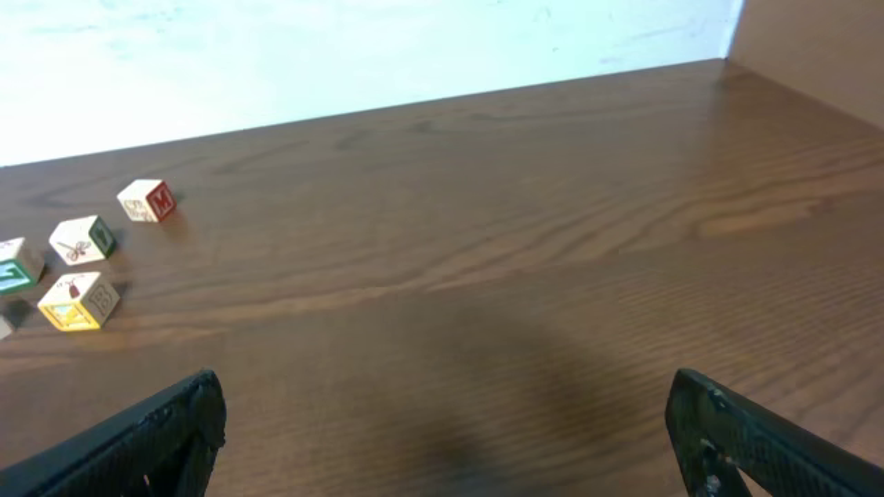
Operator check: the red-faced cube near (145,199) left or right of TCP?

left

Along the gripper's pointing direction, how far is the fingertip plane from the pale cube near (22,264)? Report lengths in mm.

246 mm

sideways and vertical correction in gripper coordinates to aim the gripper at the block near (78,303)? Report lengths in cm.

left by 25.2 cm, down by 9.3 cm

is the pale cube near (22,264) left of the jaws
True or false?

true

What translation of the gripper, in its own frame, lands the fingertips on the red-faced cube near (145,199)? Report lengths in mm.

left by 270 mm, down by 59 mm, forward by 315 mm

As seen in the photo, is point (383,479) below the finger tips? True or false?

true

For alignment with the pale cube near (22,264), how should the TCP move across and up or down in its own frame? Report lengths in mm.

left by 337 mm, down by 91 mm

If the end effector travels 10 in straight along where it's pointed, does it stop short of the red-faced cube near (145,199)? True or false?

true

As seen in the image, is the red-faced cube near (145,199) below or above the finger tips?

above

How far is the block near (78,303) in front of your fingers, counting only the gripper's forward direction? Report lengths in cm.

19.1 cm

